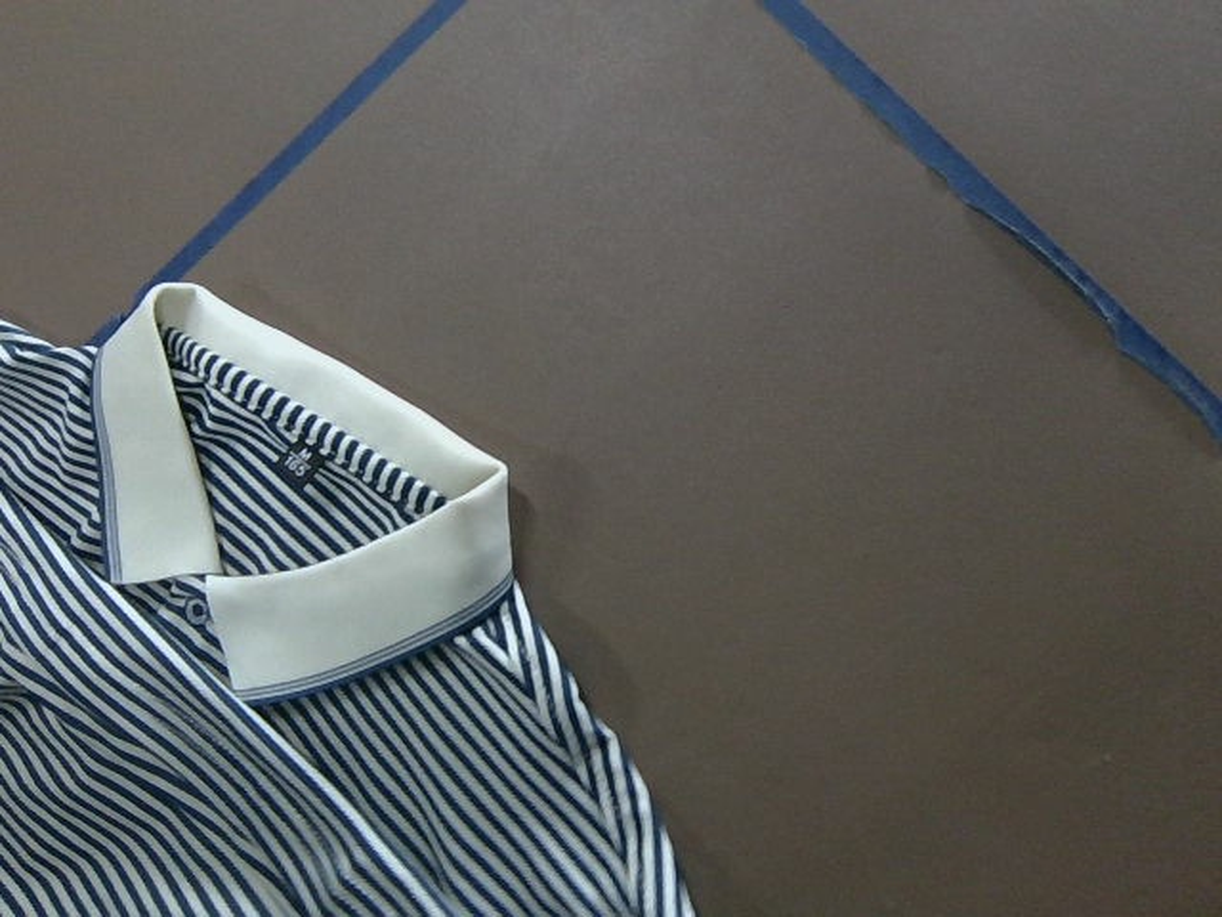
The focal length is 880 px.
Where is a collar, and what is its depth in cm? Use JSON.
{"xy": [316, 625], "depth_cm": 30.2}
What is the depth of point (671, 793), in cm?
28.1
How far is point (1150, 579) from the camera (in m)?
0.255
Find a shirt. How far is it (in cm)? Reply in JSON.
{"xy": [291, 698], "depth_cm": 30.5}
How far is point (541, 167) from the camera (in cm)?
32.1
